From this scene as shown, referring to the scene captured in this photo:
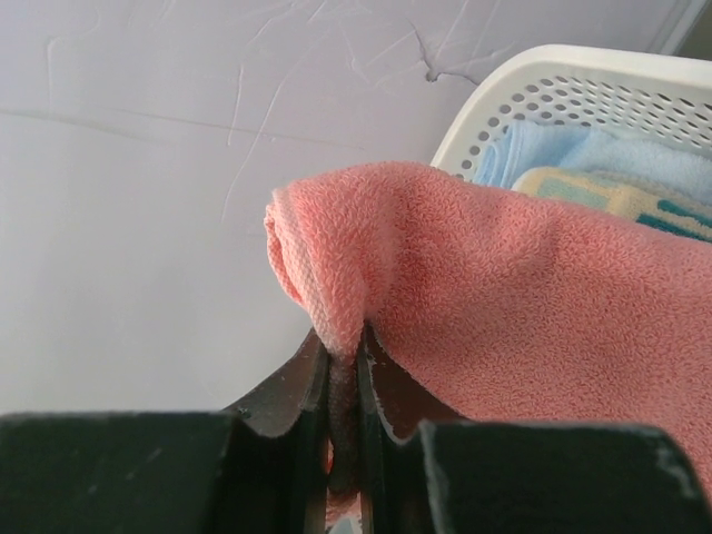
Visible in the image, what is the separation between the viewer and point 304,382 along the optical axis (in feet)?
0.298

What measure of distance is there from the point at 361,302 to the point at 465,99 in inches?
10.54

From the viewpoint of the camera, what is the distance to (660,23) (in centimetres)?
30.2

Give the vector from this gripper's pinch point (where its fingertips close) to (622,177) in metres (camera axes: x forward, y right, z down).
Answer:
(0.085, 0.148, -0.071)

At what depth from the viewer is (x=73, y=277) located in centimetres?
33.1

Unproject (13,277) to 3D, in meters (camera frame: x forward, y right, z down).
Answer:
(0.318, -0.252, 0.005)

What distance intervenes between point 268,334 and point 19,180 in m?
0.222

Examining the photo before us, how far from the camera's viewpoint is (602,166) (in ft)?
0.857

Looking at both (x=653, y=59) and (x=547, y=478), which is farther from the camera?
(x=653, y=59)

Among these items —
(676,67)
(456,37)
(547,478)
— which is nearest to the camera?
(547,478)

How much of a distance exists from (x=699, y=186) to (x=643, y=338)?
12.6 cm

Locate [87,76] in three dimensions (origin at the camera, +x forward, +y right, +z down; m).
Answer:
(0.268, -0.167, -0.121)

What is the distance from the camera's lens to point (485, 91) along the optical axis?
291mm

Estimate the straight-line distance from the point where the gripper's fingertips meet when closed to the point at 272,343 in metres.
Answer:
0.279

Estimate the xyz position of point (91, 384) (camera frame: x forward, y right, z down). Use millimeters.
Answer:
(382, -234, 101)

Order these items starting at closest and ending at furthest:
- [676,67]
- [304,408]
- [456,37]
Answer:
1. [304,408]
2. [676,67]
3. [456,37]

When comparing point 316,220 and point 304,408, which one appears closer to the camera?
point 304,408

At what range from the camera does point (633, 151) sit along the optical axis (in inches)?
9.92

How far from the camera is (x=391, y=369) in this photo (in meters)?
0.098

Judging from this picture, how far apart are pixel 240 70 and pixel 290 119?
0.150 ft

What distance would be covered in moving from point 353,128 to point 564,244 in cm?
22.3

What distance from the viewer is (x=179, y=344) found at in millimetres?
389

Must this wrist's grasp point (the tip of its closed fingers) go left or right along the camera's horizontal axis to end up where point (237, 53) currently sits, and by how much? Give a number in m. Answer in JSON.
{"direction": "left", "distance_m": 0.073}

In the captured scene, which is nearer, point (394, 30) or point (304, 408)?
point (304, 408)

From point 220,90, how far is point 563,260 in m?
0.249

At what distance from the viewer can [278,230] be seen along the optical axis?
0.401 feet

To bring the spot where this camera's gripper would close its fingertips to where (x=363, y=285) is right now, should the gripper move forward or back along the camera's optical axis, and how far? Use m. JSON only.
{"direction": "back", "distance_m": 0.025}
